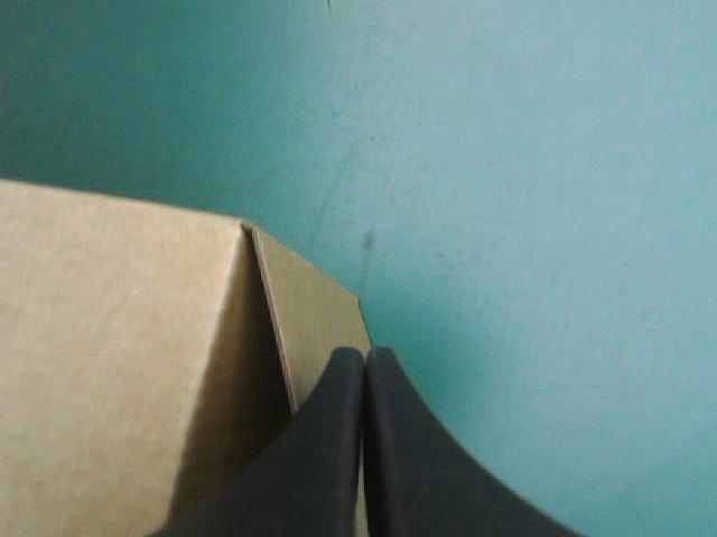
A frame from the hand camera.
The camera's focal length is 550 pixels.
Lateral shift needed to align the end effector with the box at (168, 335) in centimetres? Digits only. Positive means right.
-3.8
Estimate how far from the lens the box is. In centimetres, please. Digits only.
10.8
